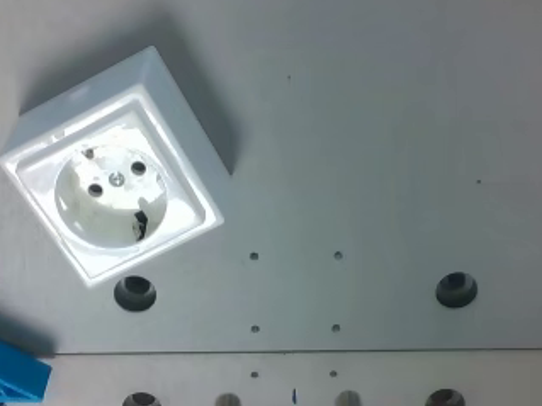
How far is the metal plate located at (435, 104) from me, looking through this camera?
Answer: around 41.5 cm
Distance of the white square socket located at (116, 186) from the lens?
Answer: around 39.2 cm
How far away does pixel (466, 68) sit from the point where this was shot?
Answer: around 41.0 cm
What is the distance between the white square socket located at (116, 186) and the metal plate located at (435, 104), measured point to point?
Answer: around 12.9 cm
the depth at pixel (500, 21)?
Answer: around 40.2 cm
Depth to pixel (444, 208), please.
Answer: around 43.4 cm
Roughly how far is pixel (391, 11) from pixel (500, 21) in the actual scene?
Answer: around 4.2 cm
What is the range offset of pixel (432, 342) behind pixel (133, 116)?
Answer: around 9.7 cm
